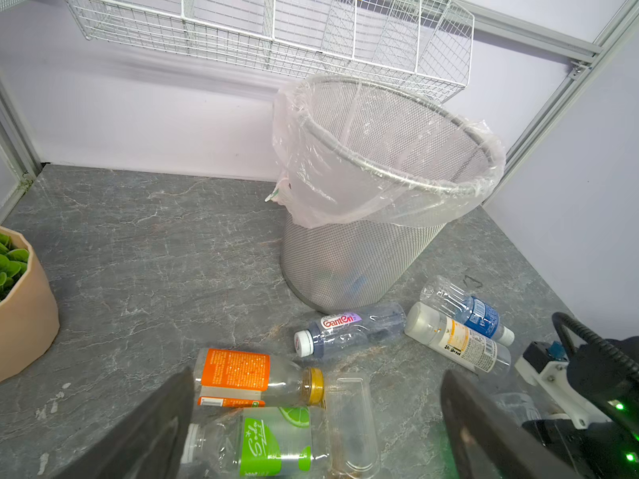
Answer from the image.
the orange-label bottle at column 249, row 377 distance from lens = 31.5 centimetres
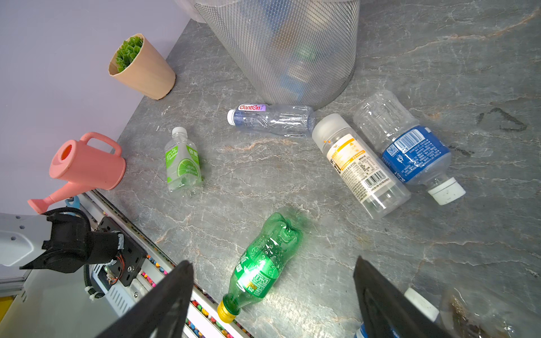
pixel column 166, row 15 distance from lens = 69.3 centimetres
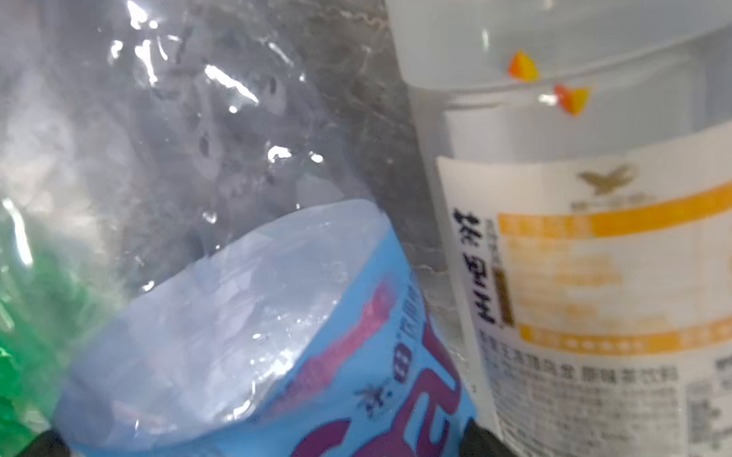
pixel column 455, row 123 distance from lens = 8.4 centimetres
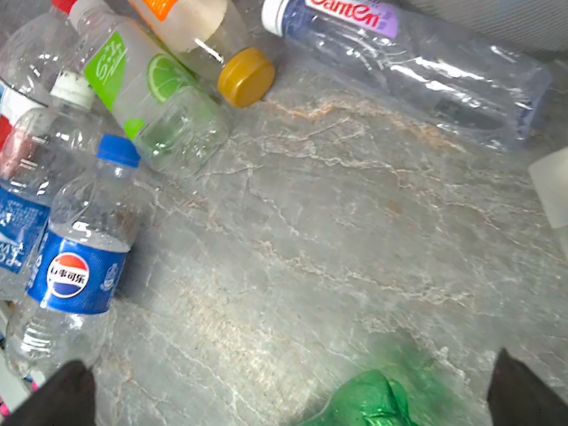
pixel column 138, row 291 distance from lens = 36.6 centimetres
